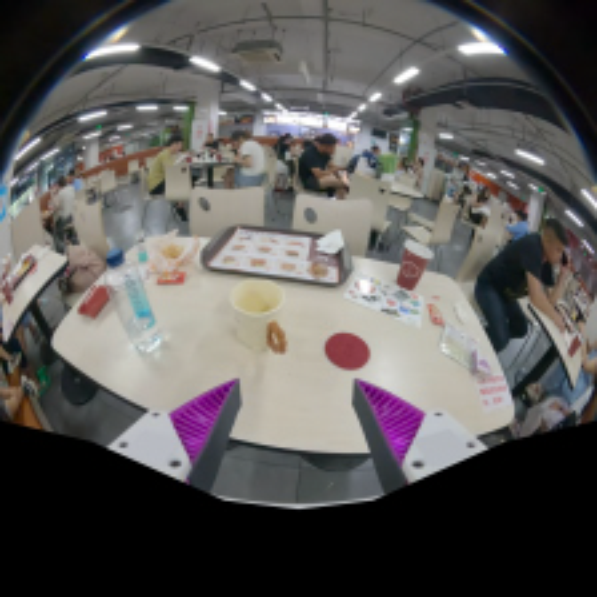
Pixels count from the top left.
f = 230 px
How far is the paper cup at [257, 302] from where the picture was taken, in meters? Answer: 0.434 m.
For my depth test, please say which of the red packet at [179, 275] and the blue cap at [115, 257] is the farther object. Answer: The red packet.
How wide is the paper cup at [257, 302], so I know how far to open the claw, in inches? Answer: 2.5 in.
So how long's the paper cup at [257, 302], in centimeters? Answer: 12.5 cm.
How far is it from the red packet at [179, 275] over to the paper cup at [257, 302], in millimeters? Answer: 274 mm.
